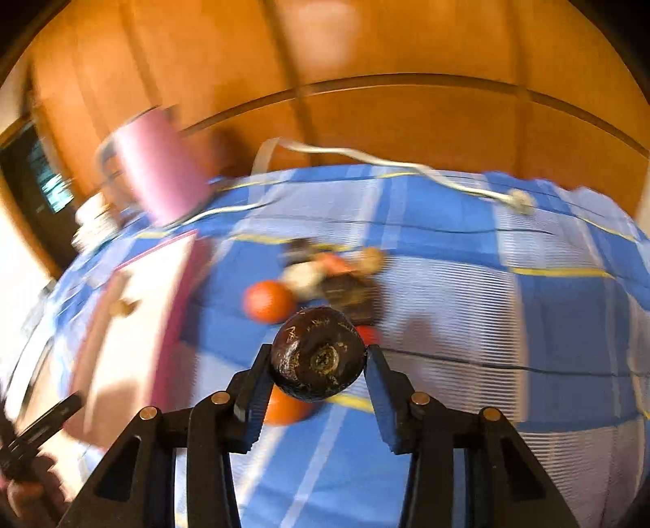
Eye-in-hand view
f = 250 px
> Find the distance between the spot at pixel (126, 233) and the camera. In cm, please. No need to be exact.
54 cm
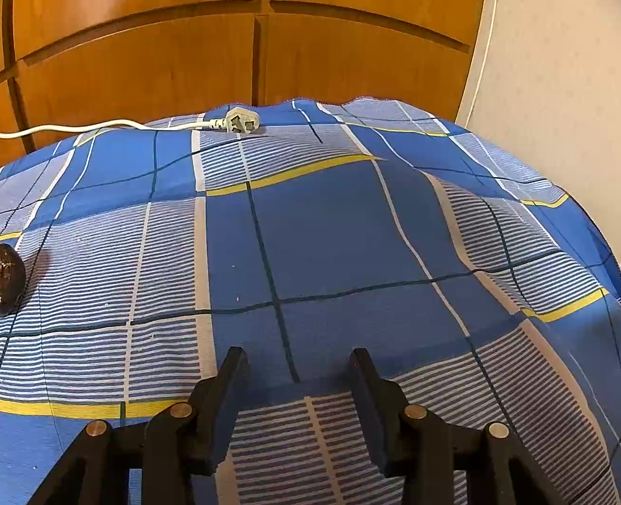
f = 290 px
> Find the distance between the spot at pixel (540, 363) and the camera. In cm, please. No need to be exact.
12 cm
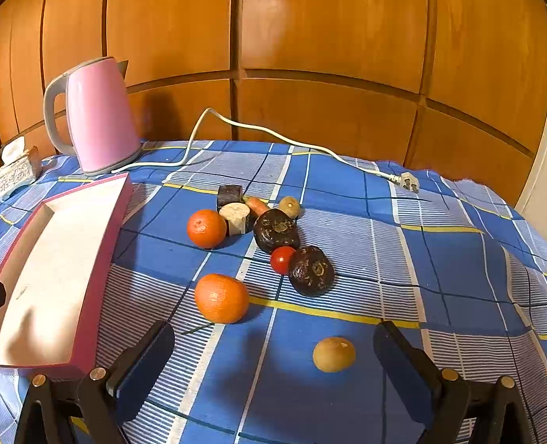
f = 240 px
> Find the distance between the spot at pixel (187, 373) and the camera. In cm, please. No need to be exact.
14 cm
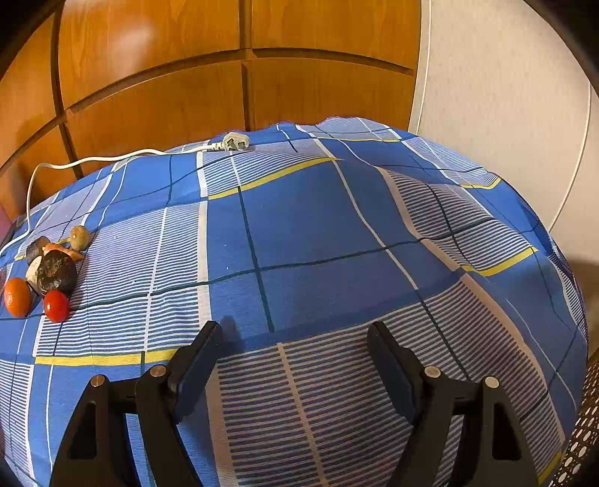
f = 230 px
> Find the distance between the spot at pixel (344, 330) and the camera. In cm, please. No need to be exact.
12 cm
